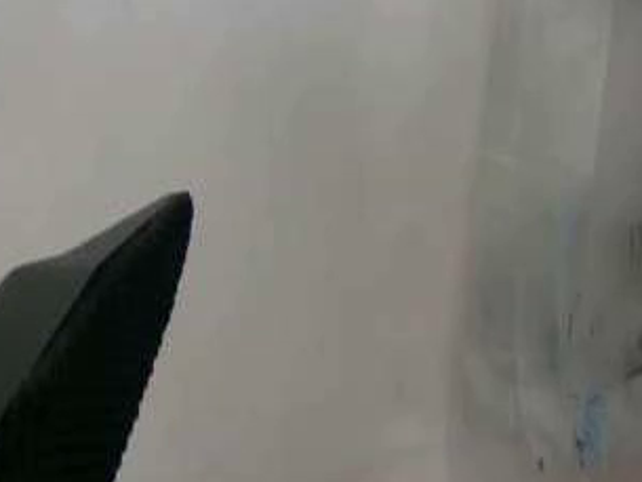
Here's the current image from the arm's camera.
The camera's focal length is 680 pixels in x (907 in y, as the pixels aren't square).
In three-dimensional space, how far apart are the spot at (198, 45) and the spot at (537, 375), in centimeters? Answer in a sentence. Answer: The spot at (198, 45) and the spot at (537, 375) sit about 27.7 cm from each other.
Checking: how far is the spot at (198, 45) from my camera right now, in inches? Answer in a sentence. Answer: The depth of the spot at (198, 45) is 18.5 in.
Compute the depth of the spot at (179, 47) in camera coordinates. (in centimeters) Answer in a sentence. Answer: From the viewpoint of this photo, the spot at (179, 47) is 47.1 cm away.
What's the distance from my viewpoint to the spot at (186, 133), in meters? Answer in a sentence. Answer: From where the picture was taken, the spot at (186, 133) is about 0.490 m away.
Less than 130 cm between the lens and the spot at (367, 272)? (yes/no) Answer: Yes
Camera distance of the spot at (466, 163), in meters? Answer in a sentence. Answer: The depth of the spot at (466, 163) is 0.484 m.
